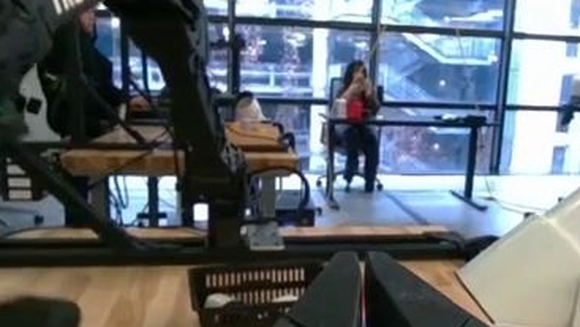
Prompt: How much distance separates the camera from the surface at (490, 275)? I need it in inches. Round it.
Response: 17 inches.

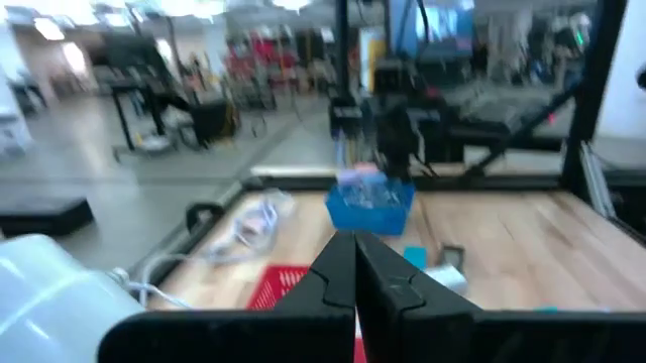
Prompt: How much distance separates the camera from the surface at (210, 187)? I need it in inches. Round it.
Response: 122 inches.

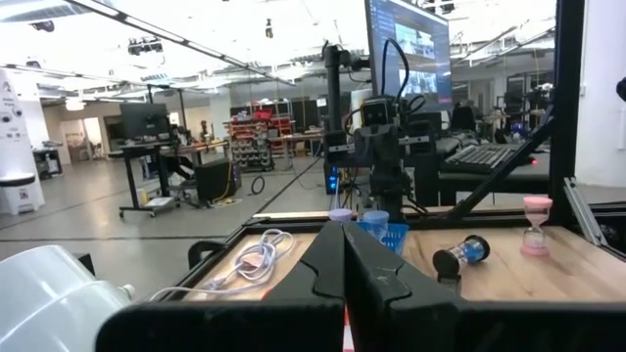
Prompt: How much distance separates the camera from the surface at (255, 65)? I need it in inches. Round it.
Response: 206 inches.

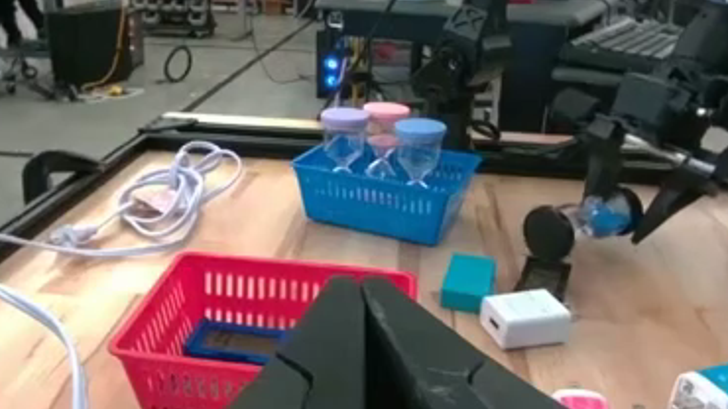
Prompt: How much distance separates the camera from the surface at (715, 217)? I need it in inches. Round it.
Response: 26 inches.

